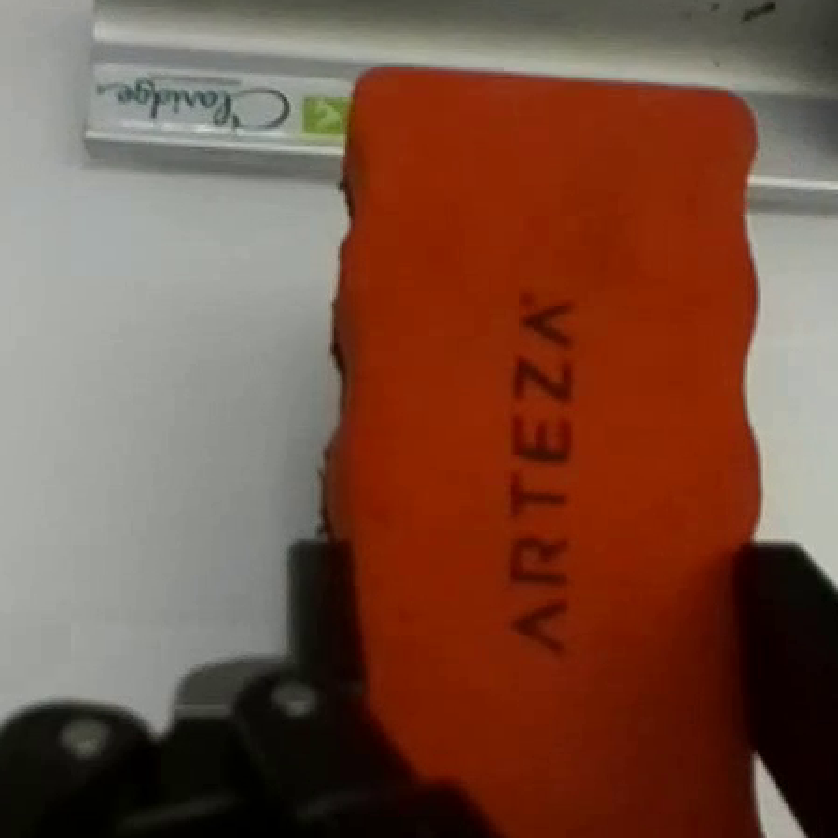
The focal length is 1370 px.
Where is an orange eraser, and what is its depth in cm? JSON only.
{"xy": [542, 495], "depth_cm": 16.4}
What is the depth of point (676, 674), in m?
0.160
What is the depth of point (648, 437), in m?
0.167
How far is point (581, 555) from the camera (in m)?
0.163
